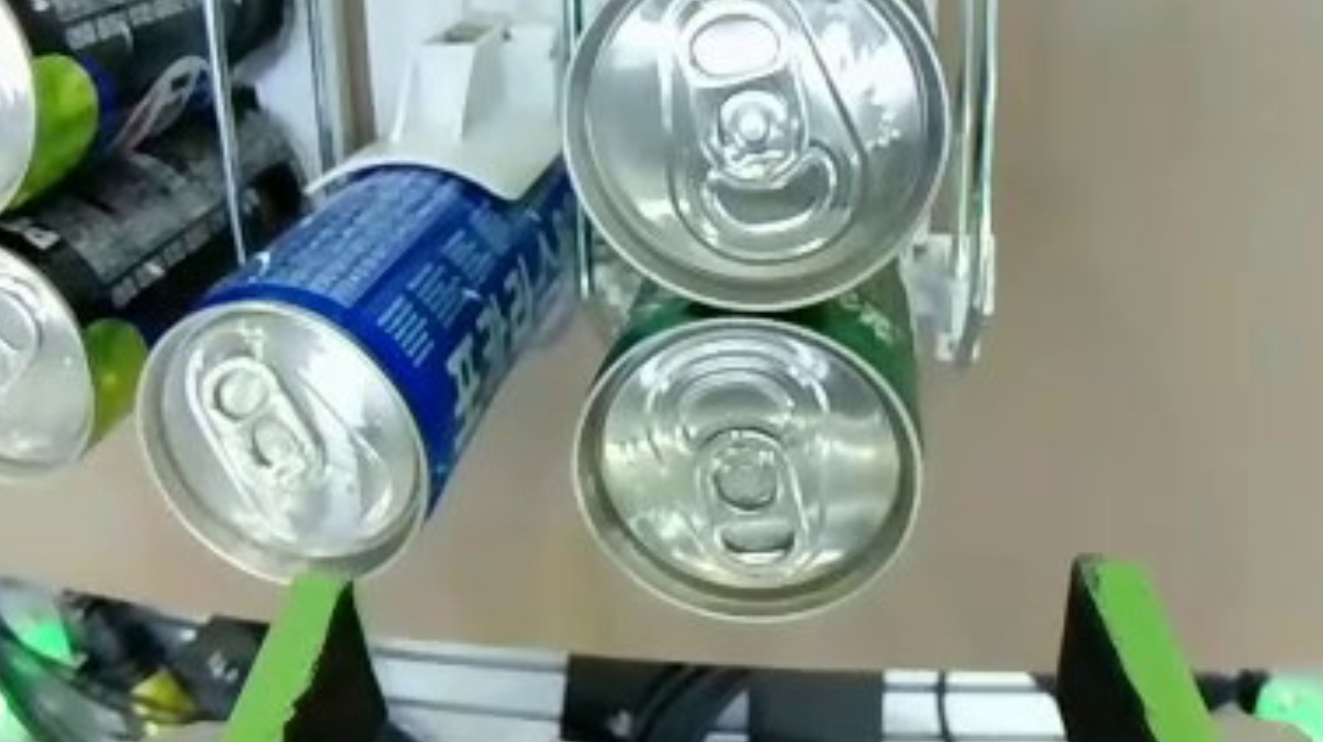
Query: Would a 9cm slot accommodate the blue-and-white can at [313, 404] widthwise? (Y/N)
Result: Y
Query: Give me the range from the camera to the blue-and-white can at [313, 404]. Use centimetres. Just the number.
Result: 18.7
